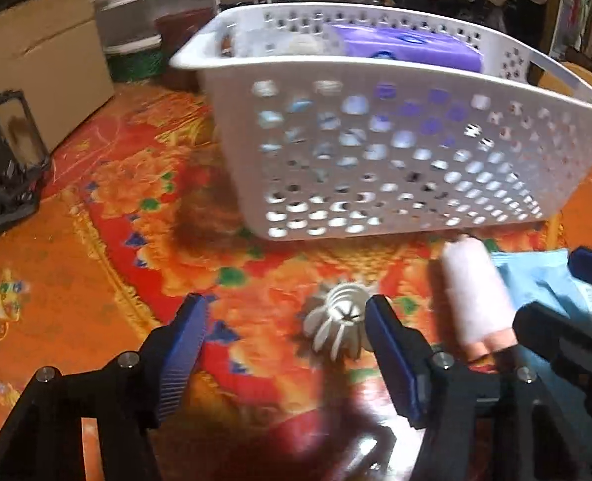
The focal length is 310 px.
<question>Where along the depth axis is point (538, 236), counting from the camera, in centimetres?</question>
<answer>approximately 20.1 cm</answer>
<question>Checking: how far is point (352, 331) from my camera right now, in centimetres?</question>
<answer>approximately 13.7 cm</answer>
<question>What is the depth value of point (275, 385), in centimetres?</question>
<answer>approximately 14.4 cm</answer>
